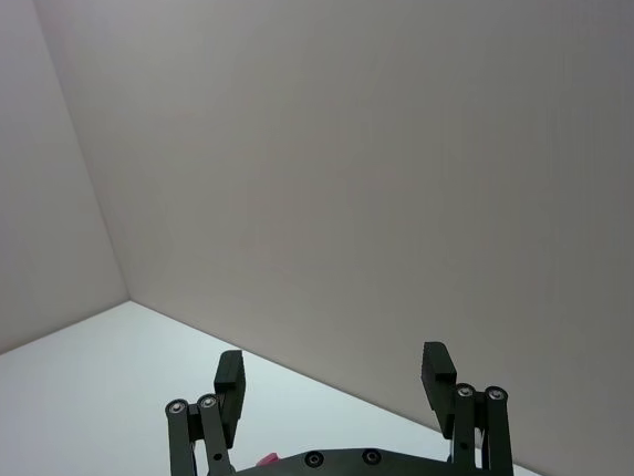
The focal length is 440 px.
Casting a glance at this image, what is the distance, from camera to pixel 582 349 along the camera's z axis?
0.30 m

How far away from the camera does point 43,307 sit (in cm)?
81.8

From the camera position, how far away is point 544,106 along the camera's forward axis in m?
0.27

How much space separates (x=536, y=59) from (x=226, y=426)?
26.8 centimetres

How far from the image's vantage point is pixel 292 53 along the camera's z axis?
1.311ft

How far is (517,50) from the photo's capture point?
0.27 metres

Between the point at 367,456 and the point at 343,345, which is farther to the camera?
the point at 343,345

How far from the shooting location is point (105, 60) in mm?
648

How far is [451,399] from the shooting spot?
5.64 inches

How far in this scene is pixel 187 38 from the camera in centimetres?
49.8

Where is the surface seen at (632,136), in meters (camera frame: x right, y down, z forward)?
(0.180, -0.058, 0.244)

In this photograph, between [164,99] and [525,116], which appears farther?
[164,99]

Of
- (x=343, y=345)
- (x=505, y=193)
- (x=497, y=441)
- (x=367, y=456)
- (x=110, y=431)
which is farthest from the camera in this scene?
(x=110, y=431)

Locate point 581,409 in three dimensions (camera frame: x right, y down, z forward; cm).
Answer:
(19.7, 12.8, 32.1)

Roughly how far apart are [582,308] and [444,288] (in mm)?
106

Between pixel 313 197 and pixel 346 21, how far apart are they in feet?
0.55

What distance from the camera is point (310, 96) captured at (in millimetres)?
403

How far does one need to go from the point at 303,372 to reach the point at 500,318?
0.970 ft

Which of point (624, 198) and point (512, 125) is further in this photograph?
point (512, 125)

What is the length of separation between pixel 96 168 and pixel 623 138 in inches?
32.50

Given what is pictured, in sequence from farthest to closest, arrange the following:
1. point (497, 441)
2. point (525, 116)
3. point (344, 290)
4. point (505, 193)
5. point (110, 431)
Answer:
1. point (110, 431)
2. point (344, 290)
3. point (505, 193)
4. point (525, 116)
5. point (497, 441)

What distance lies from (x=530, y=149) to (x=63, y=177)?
807mm

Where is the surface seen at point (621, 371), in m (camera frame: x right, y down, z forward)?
(0.206, 0.091, 0.291)
